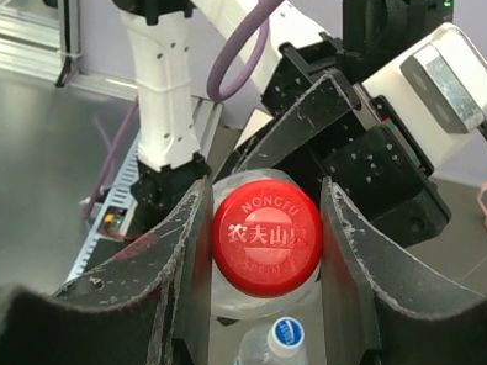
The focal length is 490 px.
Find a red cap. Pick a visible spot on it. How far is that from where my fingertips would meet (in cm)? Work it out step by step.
Where the fingertips would meet: pixel (272, 194), depth ≈ 14.9 cm
Red cap: pixel (266, 229), depth ≈ 12.6 cm
Forward = object depth − fingertip depth = 12.6 − 14.9 = -2.3 cm
Right of the fingertips ≈ -0.1 cm
Down from the fingertips ≈ 0.6 cm
Straight-line distance = √(forward² + right² + down²) = √((-2.3)² + (-0.1)² + 0.6²) = 2.4 cm
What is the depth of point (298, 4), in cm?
81.1
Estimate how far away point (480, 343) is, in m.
0.032
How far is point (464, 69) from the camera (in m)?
0.206
